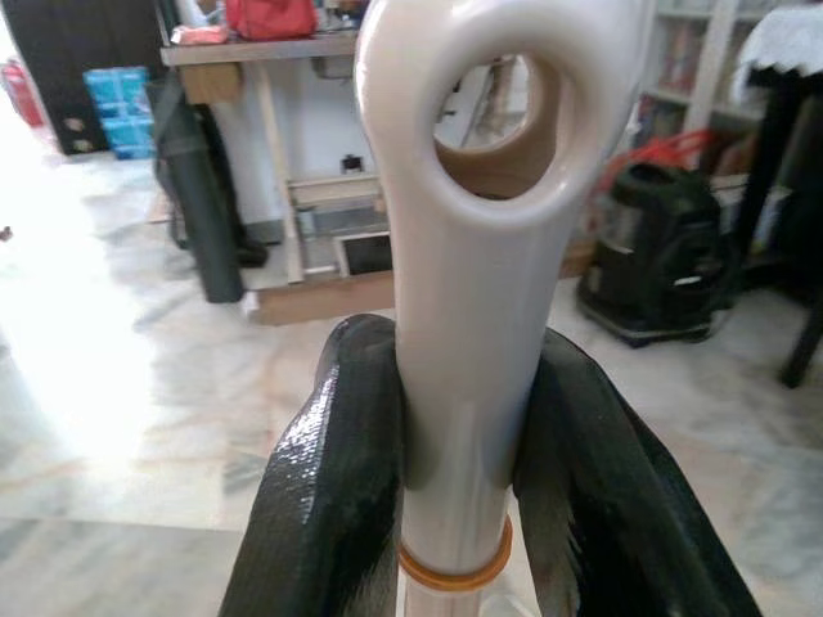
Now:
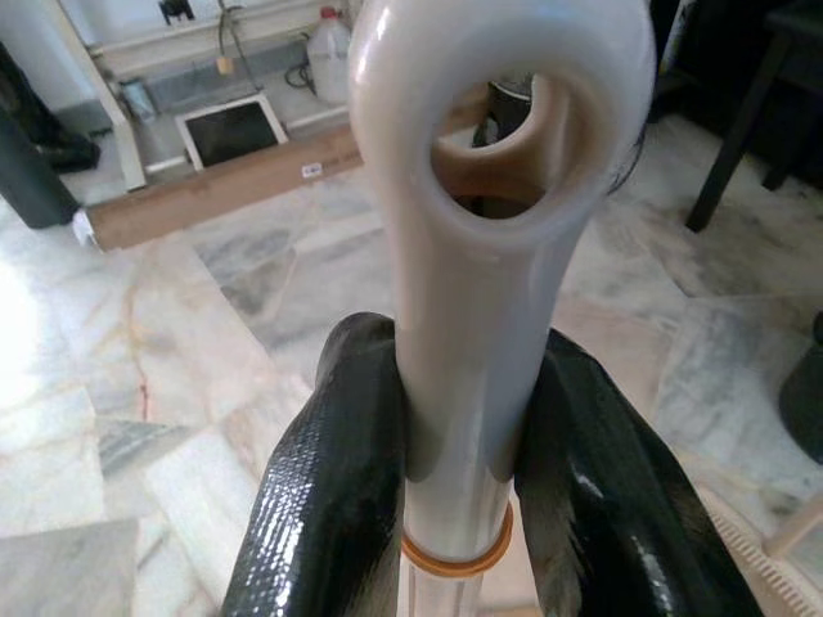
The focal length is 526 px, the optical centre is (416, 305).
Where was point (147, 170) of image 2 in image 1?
[305, 271]
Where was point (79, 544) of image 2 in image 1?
[192, 543]
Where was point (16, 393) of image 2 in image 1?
[170, 417]
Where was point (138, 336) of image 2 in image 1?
[272, 391]
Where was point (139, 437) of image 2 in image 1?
[258, 468]
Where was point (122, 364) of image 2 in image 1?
[255, 410]
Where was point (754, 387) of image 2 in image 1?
out of view
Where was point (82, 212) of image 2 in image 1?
[251, 293]
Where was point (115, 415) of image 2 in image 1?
[242, 448]
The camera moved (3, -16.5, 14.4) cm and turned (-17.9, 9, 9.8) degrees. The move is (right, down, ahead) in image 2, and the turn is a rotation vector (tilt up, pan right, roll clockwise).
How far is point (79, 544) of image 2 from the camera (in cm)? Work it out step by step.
Same point in image 1: (192, 543)
Lens distortion: small
Corrected for the turn = (192, 543) rotated by (17.9, -9, -9.8) degrees = (145, 414)
Shift in y = 414 - 544 = -130 px
Pixels from centre = 414 - 305 = 109 px
Depth = (focal length * move down - pixels from centre * move ahead) / shift = (526 * (-16.5) - 109 * 14.4) / (-130) = (-8679 - 1569.6) / (-130) = -10248.6 / (-130) = 78.8 cm
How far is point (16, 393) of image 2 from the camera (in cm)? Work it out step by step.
Same point in image 1: (170, 417)
Lens distortion: small
Corrected for the turn = (170, 417) rotated by (17.9, -9, -9.8) degrees = (81, 304)
Shift in y = 304 - 393 = -89 px
Pixels from centre = 304 - 305 = -1 px
Depth = (focal length * move down - pixels from centre * move ahead) / shift = (526 * (-16.5) - (-1) * 14.4) / (-89) = (-8679 - (-14.4)) / (-89) = -8664.6 / (-89) = 97.4 cm
